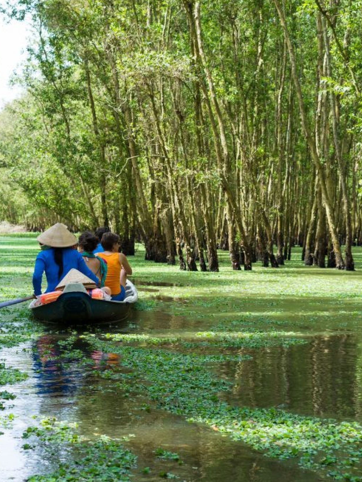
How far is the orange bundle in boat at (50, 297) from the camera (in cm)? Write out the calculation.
Endpoints: (38, 298), (63, 292)
True size: about 39.4 cm
Size in the image = sqrt((63 - 38)^2 + (298 - 292)^2) = 26 px
Focal length: about 810 px
Distance = focal length * true size / size in the image = 810 * 39.4 / 26 = 1227.5 cm
